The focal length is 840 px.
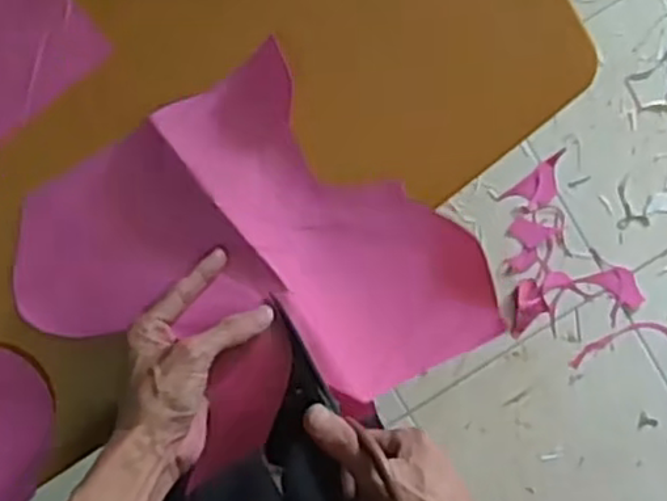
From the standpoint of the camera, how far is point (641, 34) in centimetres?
146.3

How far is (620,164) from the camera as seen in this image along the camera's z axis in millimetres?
1453

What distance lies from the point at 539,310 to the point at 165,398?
39.89 inches

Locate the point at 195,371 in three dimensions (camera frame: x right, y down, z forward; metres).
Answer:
(-0.090, 0.079, 0.542)

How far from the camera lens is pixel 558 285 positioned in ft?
4.71

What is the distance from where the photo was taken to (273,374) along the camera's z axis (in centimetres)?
60.5

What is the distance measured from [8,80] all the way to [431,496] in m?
0.43

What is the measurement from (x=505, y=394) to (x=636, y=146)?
477 mm

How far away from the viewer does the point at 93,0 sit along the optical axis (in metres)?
0.64

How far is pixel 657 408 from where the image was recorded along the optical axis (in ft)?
4.82

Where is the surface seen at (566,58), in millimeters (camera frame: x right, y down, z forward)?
(187, -154, 685)

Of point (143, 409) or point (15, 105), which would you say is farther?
point (15, 105)

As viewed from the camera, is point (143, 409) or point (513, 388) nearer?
point (143, 409)

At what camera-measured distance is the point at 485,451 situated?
4.671 ft

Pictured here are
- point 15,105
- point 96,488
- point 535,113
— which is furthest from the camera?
point 535,113

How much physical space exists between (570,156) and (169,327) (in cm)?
102.4

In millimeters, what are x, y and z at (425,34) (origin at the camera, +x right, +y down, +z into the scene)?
(73, -172, 675)

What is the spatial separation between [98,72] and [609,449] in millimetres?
1159

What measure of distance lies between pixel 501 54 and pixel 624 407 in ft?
3.18

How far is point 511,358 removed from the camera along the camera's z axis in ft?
4.70

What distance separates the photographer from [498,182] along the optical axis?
142.3 centimetres

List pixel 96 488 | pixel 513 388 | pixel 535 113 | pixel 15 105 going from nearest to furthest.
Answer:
pixel 96 488 → pixel 15 105 → pixel 535 113 → pixel 513 388
